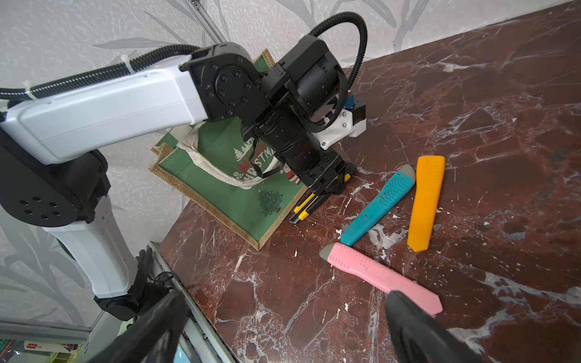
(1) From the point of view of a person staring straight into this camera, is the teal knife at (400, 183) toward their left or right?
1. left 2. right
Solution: 1
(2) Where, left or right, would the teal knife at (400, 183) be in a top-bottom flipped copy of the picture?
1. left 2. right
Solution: 2
